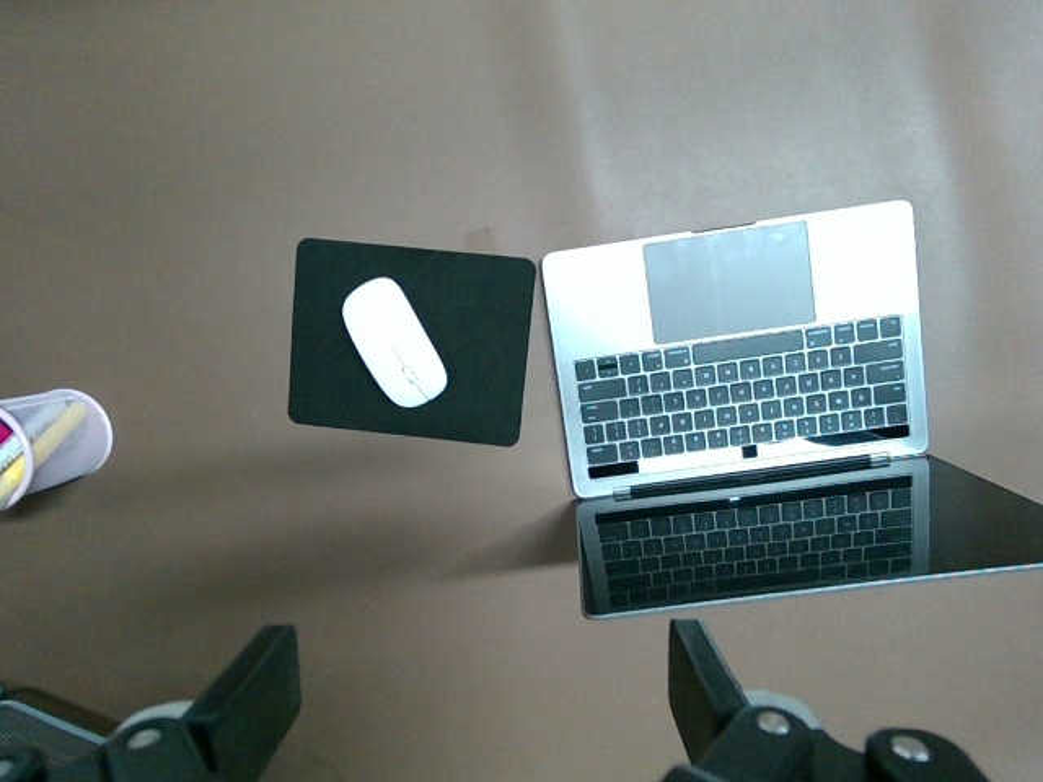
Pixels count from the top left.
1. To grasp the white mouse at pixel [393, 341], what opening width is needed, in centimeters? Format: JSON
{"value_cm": 5.8}
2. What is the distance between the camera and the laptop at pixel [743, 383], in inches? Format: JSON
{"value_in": 20.8}
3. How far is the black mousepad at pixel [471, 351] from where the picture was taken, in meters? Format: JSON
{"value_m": 0.541}
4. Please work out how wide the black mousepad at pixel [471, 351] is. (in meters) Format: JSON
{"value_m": 0.205}
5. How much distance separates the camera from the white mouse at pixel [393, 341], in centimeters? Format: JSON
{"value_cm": 52.0}
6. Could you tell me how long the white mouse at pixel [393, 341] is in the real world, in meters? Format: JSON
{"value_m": 0.112}
